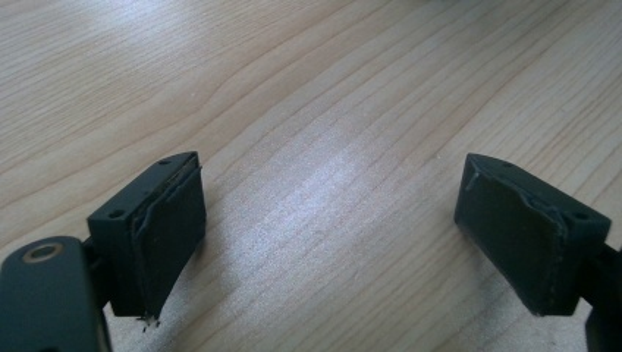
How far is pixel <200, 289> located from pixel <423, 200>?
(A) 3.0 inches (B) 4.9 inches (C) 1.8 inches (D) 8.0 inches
(A) 3.0 inches

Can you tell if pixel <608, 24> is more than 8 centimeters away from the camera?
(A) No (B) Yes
(B) Yes

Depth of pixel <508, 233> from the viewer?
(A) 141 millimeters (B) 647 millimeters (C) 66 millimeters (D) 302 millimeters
(C) 66 millimeters

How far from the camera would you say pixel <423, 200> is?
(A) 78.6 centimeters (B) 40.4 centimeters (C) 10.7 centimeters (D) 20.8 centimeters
(C) 10.7 centimeters

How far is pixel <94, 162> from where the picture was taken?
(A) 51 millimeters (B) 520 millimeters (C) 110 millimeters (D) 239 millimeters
(C) 110 millimeters

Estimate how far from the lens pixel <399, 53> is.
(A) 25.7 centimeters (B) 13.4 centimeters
(B) 13.4 centimeters

